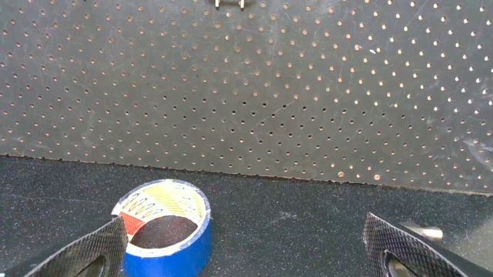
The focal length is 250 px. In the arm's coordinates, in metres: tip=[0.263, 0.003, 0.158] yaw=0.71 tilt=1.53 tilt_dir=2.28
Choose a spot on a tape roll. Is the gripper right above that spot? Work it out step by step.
Tape roll: pixel (164, 225)
Where the gripper would land: below the picture
Gap right in the picture ≈ -0.080 m
Gap up in the picture ≈ 0.120 m
Picture right, in the arm's axes = (cos(yaw), sin(yaw)) = (cos(0.71), sin(0.71)) = (0.758, 0.652)
Picture up, in the arm's axes = (-sin(yaw), cos(yaw)) = (-0.652, 0.758)
Move = gap right × picture right + gap up × picture up = -0.080 × (0.758, 0.652) + 0.120 × (-0.652, 0.758) = (-0.139, 0.039) m
Target = tip + move = (0.263, 0.003) + (-0.139, 0.039) = (0.124, 0.042) m
Distance to move = √((-0.139)² + 0.039²) = 0.144 m
Lined up (within 0.02 m)? 0.144 ≥ 0.02, so no
